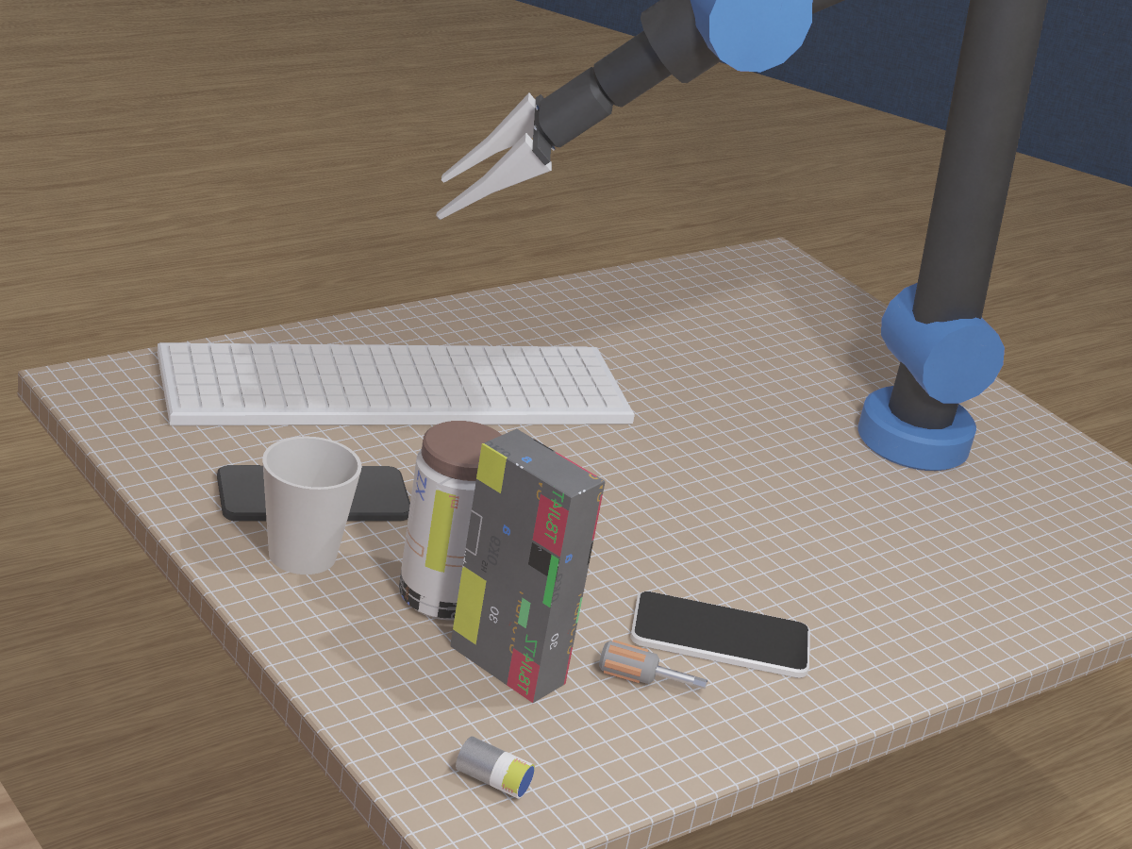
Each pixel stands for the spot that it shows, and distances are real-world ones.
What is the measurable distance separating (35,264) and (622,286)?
1.51 meters

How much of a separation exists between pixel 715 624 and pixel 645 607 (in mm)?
58

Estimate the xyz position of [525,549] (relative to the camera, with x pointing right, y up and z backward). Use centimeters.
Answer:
(-2.9, -9.1, -140.0)

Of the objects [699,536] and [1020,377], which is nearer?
[699,536]

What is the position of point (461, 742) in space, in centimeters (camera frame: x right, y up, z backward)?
(-7.6, -23.1, -139.4)

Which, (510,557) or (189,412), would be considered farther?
(189,412)

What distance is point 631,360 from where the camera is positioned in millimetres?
1945

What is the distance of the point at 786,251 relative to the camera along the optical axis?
88.17 inches

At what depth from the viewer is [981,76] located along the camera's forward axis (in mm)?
1664

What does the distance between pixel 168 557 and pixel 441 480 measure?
0.25 meters

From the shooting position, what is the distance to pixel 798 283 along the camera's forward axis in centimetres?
216.8

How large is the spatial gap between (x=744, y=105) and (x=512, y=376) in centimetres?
275.0

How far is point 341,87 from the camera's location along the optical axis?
4.16 meters

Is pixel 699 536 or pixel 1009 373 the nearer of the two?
pixel 699 536

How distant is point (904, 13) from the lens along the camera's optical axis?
4.46 meters

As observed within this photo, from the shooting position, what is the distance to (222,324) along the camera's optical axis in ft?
10.40

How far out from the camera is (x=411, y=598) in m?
1.51

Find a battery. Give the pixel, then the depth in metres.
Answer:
[495, 767], 1.344 metres

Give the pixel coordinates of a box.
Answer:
[525, 563]
